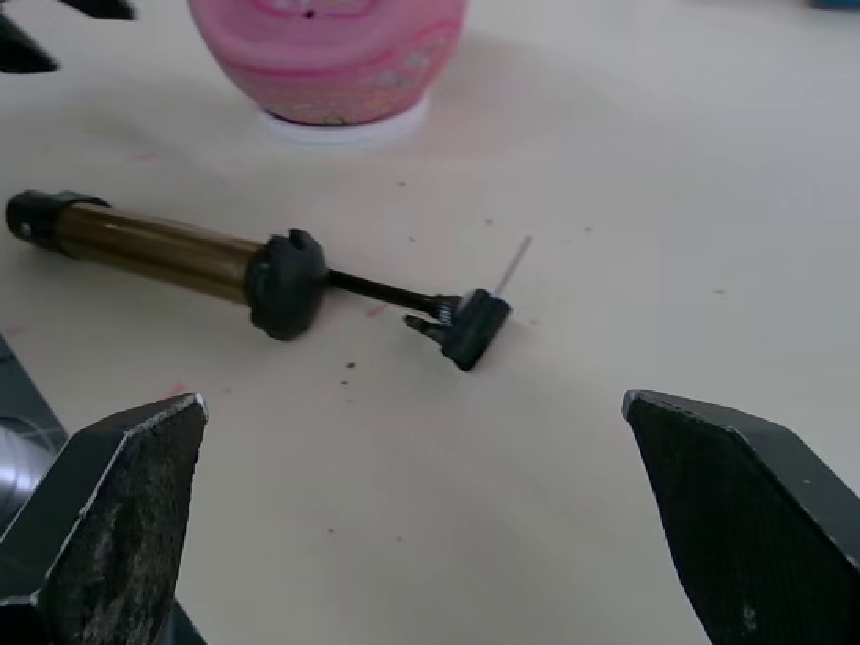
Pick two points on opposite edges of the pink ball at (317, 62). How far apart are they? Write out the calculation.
Actual size ≈ 13.2 cm
Endpoints: (219, 62), (445, 62)
Size in the image = 445 - 219 = 226 px
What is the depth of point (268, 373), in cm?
24.5
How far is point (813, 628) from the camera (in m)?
0.061
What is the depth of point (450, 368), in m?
0.239
